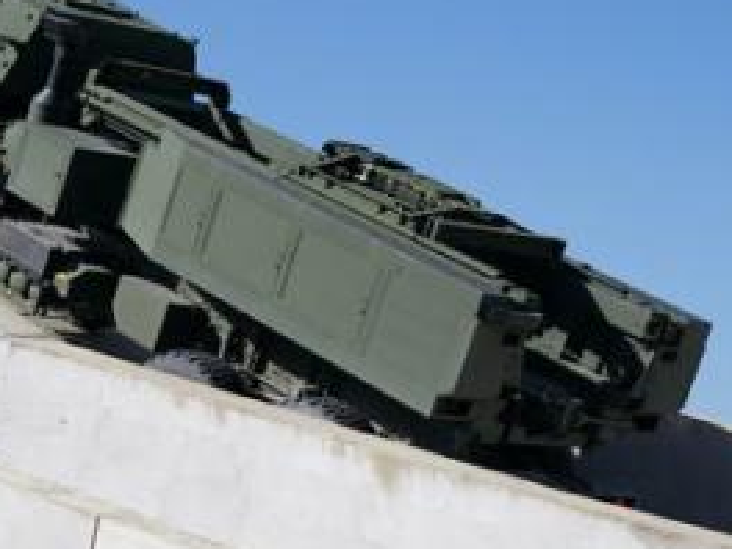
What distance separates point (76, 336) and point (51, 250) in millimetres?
750

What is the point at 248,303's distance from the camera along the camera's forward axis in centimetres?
1024

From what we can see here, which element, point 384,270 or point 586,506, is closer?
point 586,506

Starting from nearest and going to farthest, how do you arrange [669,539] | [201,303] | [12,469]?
1. [669,539]
2. [12,469]
3. [201,303]

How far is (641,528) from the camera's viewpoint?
651cm

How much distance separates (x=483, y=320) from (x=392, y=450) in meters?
2.13

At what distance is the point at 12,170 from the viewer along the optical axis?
39.0ft

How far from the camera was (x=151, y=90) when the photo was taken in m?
12.7

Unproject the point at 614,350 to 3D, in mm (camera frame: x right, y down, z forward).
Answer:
(1364, 426, 10951)

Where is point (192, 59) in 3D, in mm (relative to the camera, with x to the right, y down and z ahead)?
(-1195, -1484, 13413)

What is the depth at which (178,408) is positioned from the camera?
316 inches

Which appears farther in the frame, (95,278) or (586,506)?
(95,278)

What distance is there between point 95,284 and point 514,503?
16.4ft

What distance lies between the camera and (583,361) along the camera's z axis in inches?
429

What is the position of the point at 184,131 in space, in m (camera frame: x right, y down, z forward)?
(-1.03, -0.82, 11.05)

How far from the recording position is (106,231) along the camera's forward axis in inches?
461

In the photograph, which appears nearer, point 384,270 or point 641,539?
point 641,539

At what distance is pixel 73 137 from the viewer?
1173 centimetres

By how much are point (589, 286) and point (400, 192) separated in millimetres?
1191

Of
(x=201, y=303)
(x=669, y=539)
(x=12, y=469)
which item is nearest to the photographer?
(x=669, y=539)

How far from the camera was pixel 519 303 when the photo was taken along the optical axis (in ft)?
31.3

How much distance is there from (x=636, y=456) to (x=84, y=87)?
416 centimetres

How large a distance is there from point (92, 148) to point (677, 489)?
414cm
